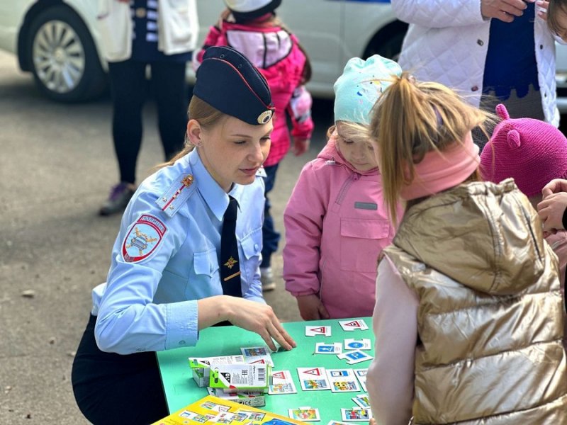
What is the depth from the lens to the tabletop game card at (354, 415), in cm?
201.0
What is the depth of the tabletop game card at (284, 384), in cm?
213.1
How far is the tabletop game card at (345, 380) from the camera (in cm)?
214.6
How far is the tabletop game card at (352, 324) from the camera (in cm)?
246.3
